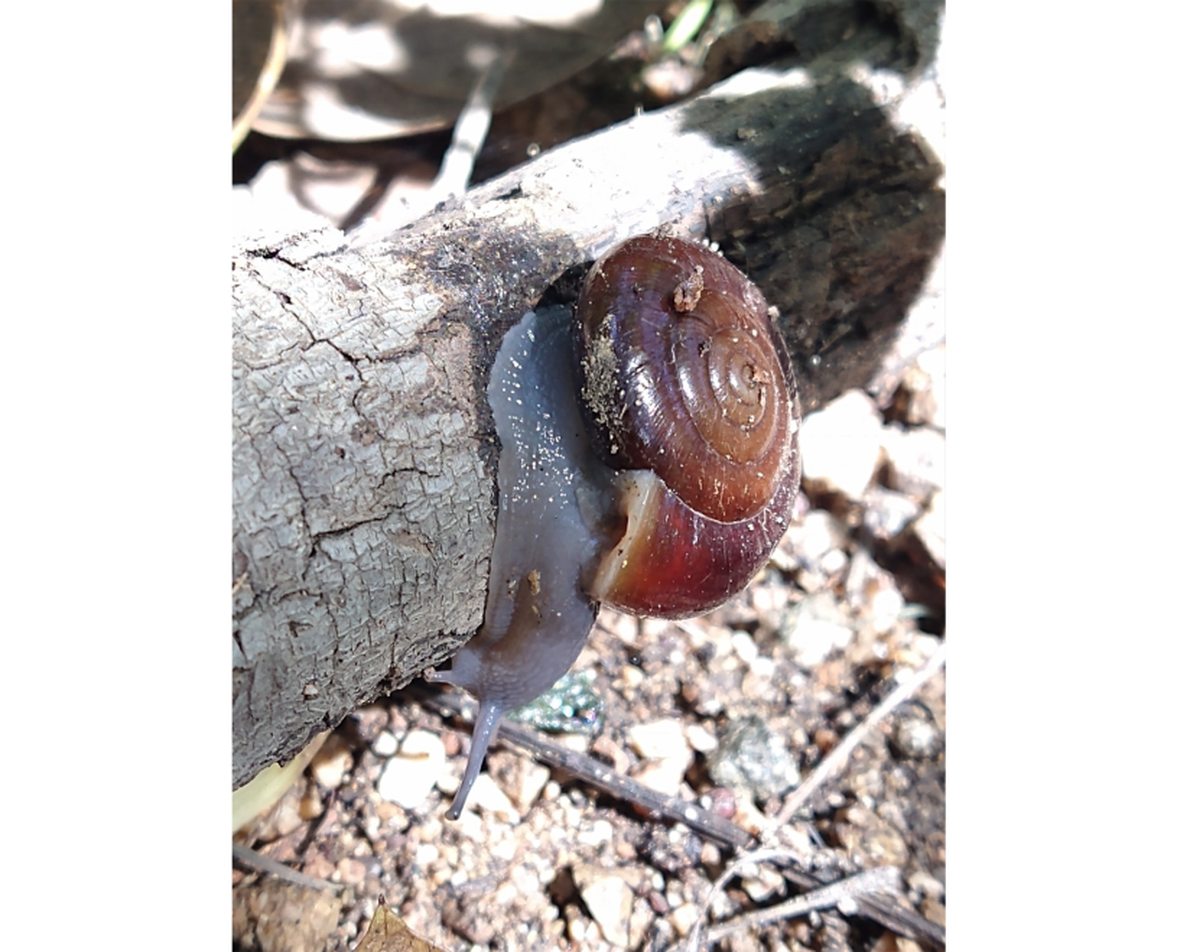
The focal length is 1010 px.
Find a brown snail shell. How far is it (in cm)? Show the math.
Pixel: (685, 423)
Opposite edges: (670, 239), (702, 611)
Apparent size = √((702 - 670)² + (611 - 239)²) = 373 px
Real size ≈ 2.9 cm
Depth = focal length · real size / apparent size = 1010 · 2.9 / 373 = 7.9 cm
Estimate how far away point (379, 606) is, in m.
0.07
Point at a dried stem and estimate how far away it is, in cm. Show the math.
Pixel: (858, 736)
Opposite edges: (777, 818), (946, 643)
Apparent size = √((946 - 777)² + (818 - 643)²) = 243 px
Real size ≈ 2.5 cm
Depth = focal length · real size / apparent size = 1010 · 2.5 / 243 = 10.4 cm
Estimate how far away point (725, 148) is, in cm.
9.4
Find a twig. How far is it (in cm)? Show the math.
Pixel: (607, 779)
Opposite edges: (413, 689), (751, 842)
Apparent size = √((751 - 413)² + (842 - 689)²) = 371 px
Real size ≈ 3.6 cm
Depth = focal length · real size / apparent size = 1010 · 3.6 / 371 = 9.8 cm
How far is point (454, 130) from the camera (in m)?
0.12
